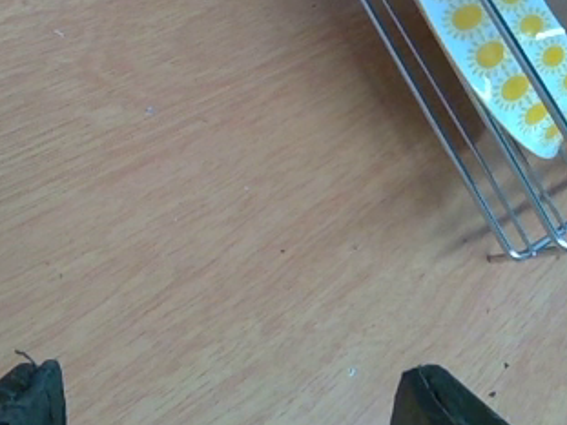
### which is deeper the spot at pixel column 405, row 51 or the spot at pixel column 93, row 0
Looks like the spot at pixel column 405, row 51.

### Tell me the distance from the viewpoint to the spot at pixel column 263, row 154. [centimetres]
I'd say 27.9cm.

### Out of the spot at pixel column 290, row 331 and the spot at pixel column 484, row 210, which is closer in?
I'd say the spot at pixel column 290, row 331.

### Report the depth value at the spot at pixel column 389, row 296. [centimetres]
Close to 28.8cm.

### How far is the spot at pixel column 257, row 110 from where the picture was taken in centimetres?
It's about 28.6cm away.

